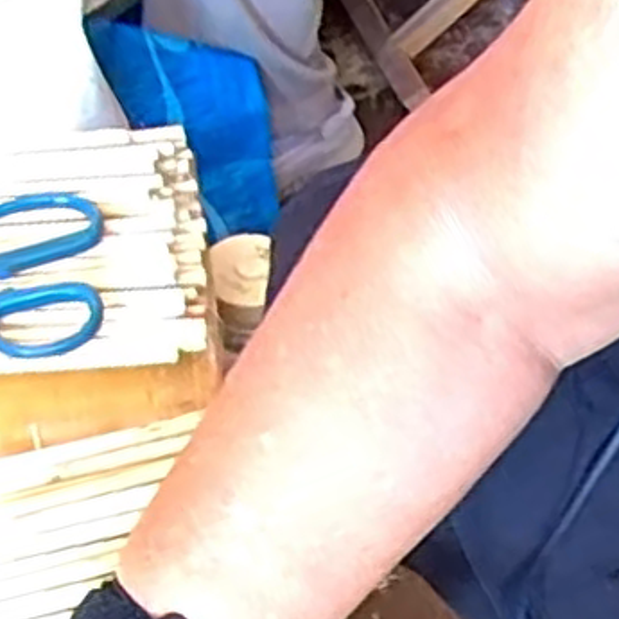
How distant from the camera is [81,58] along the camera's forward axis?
0.707m

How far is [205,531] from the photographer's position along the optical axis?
0.300 m

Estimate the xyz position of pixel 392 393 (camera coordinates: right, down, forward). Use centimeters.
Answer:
(2.4, 2.4, 30.1)

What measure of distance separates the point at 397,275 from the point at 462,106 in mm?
50

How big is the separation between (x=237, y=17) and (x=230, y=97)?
0.195ft

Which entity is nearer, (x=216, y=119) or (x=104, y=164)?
(x=104, y=164)

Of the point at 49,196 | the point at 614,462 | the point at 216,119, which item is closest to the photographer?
the point at 614,462

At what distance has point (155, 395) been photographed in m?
0.536

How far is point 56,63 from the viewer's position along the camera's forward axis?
2.309ft

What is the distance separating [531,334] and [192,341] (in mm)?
264

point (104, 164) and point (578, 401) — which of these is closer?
point (578, 401)

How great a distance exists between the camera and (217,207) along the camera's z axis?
2.858 ft

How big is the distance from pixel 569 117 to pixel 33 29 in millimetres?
509

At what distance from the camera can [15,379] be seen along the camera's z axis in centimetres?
53.5

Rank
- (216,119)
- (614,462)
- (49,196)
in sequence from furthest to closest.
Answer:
(216,119)
(49,196)
(614,462)

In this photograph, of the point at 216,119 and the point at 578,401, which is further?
the point at 216,119

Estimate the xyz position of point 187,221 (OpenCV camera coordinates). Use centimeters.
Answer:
(-6.7, -4.8, 60.7)

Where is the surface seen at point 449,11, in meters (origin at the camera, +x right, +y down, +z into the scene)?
(0.145, -0.303, 1.111)

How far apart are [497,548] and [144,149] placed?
1.010 feet

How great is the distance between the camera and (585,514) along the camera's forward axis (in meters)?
0.379

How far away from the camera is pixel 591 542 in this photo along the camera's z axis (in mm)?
381

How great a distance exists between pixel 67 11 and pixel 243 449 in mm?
470

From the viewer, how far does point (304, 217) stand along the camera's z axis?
0.425 m
